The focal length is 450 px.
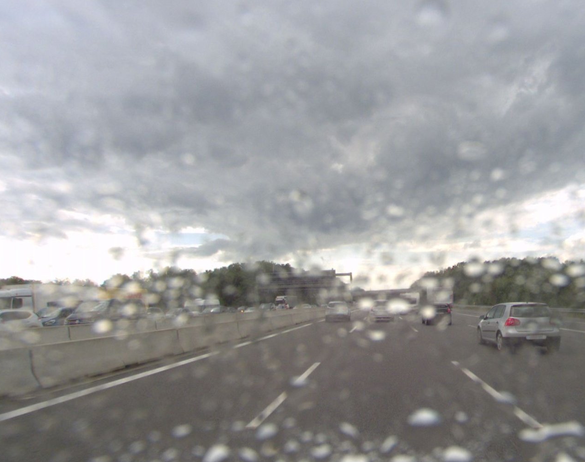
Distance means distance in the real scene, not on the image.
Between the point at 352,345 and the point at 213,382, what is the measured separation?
25.1 feet

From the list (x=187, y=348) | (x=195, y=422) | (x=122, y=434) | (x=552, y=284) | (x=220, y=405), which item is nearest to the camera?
(x=122, y=434)

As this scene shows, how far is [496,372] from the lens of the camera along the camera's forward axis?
8.32 metres

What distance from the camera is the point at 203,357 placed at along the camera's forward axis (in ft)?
43.5

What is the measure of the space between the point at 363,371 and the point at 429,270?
148 ft

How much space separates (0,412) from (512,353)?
10.5 meters

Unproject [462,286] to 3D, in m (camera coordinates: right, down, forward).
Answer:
(20.52, 6.38, 50.67)

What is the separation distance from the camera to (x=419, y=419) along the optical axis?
5322 millimetres

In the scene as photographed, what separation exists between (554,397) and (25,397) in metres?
8.90

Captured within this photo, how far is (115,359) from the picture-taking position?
11.4 meters

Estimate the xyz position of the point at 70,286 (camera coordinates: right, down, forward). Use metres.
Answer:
(-18.46, 5.03, 42.04)

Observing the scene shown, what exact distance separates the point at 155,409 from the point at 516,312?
8823 millimetres

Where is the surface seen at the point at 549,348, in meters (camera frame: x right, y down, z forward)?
(6.62, 2.92, 10.25)

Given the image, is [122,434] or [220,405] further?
[220,405]

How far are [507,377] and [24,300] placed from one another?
124ft

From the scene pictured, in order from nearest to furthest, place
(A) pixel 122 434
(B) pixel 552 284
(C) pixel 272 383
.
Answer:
1. (A) pixel 122 434
2. (C) pixel 272 383
3. (B) pixel 552 284

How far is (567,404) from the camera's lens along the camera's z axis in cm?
548

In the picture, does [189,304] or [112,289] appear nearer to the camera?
[112,289]

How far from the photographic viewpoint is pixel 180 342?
14969 mm

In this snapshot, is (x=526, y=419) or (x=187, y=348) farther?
(x=187, y=348)

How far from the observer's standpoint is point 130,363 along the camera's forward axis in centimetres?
1182

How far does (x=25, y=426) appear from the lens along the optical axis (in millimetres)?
6187

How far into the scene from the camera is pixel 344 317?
33098 millimetres
